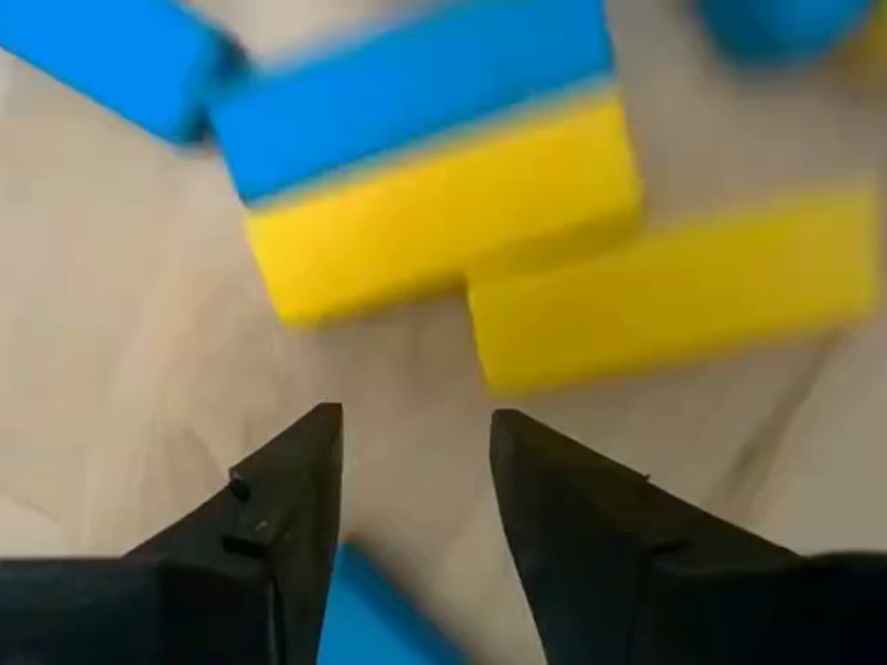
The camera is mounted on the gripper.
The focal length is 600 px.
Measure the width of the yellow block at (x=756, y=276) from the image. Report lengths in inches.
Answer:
Close to 1.0in.
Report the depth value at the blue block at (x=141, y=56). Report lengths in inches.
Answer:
I'd say 4.6in.
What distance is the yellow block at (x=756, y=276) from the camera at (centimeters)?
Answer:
Looks like 11.4cm.
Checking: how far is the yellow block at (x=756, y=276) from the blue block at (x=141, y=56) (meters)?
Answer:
About 0.127m, straight-line.
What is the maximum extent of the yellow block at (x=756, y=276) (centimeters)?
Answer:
It's about 7.6cm long.
